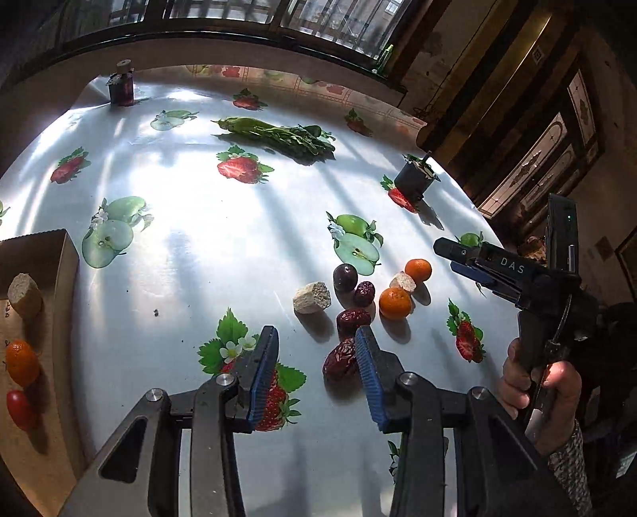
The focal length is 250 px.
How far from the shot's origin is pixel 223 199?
0.243 meters

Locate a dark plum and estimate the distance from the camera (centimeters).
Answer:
(344, 276), 22.0 centimeters

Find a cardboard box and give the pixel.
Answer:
(60, 259)

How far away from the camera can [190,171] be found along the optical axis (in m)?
0.249

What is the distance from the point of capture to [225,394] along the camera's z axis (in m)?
0.067

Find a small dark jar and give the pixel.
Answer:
[122, 86]

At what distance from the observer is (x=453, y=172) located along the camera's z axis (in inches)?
46.54

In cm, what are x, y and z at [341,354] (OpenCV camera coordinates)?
(1.8, 6.4, 17.3)

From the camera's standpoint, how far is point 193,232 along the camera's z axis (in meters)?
0.206

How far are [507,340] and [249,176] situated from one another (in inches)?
17.92

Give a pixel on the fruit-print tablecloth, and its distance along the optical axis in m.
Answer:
[223,247], 0.211 m

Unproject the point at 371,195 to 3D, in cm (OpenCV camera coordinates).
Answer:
(8.3, -11.1, 35.6)

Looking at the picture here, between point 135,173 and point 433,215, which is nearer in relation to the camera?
point 135,173

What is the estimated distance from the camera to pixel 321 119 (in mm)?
476

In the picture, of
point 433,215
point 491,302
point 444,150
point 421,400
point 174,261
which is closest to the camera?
point 421,400

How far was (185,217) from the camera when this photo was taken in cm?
21.2

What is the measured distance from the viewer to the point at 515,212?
8.099 ft

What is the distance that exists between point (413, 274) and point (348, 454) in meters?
0.198

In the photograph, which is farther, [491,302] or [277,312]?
[491,302]

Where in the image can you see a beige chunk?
[24,294]

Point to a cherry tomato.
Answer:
(18,410)

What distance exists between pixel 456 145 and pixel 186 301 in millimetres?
1414

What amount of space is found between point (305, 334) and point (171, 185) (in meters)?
0.215
